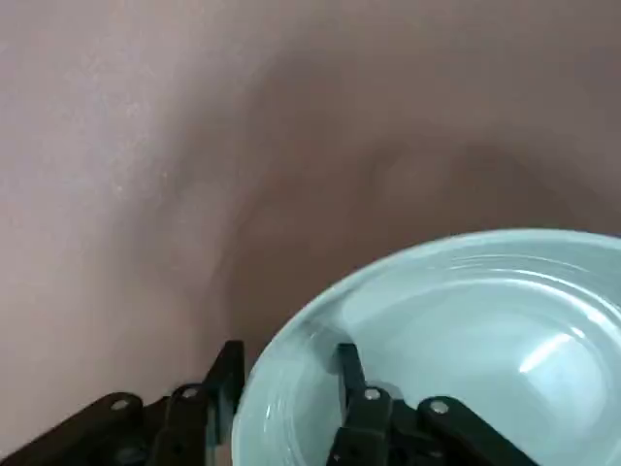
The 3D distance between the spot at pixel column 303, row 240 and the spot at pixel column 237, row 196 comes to 30 mm.
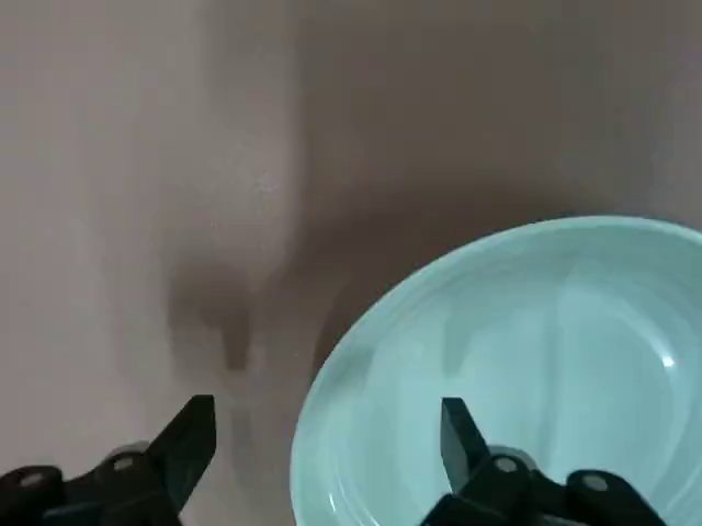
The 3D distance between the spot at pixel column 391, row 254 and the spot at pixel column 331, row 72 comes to 67 mm.
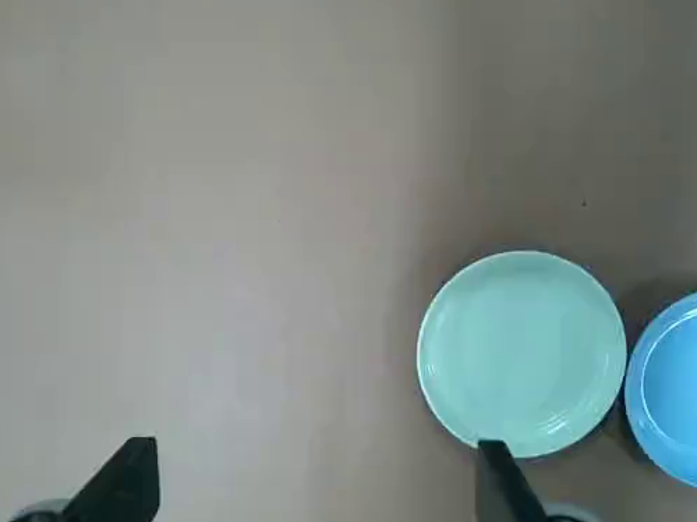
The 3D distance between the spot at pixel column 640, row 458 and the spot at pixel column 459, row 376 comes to 205 mm.
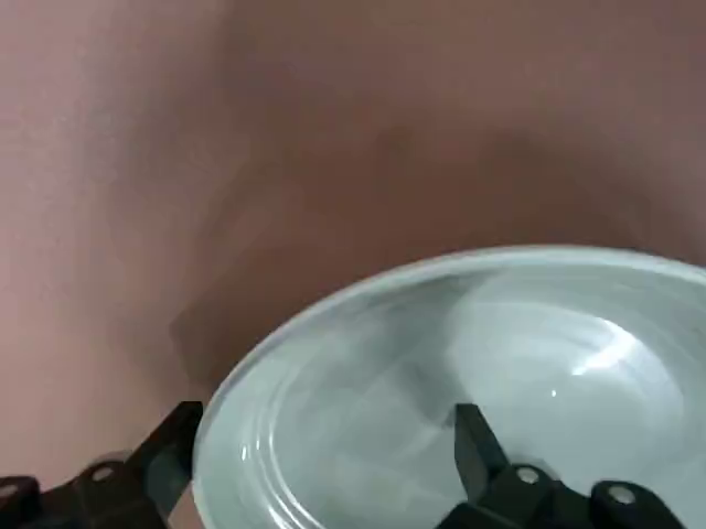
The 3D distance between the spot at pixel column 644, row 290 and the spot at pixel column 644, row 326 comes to 17 mm.
